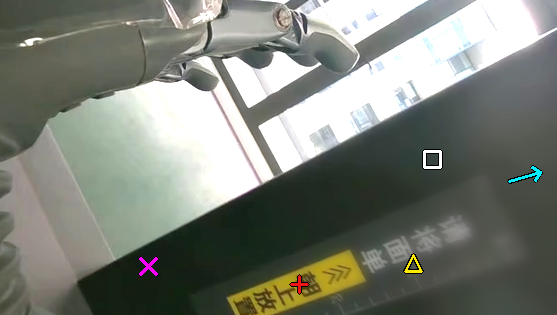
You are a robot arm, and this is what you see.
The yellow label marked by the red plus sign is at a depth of 9.5 inches.
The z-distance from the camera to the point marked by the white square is 8.1 inches.
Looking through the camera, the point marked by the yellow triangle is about 8.6 inches away.
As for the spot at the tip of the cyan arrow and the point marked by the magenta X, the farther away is the point marked by the magenta X.
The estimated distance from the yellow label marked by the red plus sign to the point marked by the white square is 4.6 inches.
